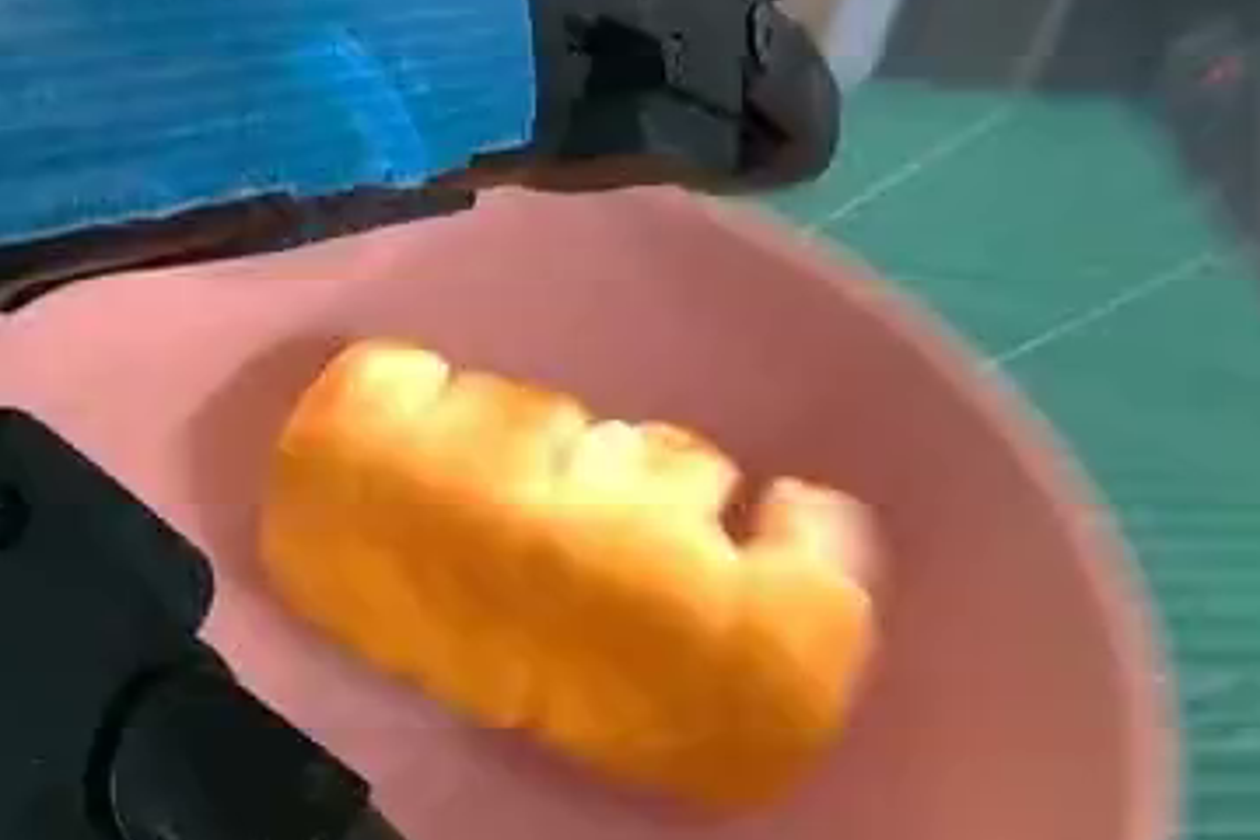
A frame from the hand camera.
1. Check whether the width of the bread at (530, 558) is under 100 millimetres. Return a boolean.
true
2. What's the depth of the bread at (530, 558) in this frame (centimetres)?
roughly 23.5 centimetres
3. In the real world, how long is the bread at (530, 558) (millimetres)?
roughly 109 millimetres
